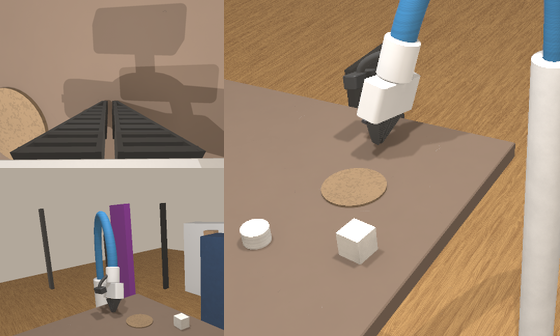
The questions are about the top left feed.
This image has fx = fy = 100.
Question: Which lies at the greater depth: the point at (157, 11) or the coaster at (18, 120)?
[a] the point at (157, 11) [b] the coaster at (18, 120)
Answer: [b] the coaster at (18, 120)

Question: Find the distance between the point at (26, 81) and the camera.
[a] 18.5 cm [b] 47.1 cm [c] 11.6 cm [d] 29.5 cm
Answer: [c] 11.6 cm

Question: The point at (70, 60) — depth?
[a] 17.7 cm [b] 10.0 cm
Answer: [b] 10.0 cm

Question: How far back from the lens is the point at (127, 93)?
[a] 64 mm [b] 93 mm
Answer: [b] 93 mm

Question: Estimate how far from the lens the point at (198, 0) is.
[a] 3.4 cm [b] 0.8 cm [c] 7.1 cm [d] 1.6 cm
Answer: [c] 7.1 cm

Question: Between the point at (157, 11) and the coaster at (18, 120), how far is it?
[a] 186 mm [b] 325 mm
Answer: [a] 186 mm

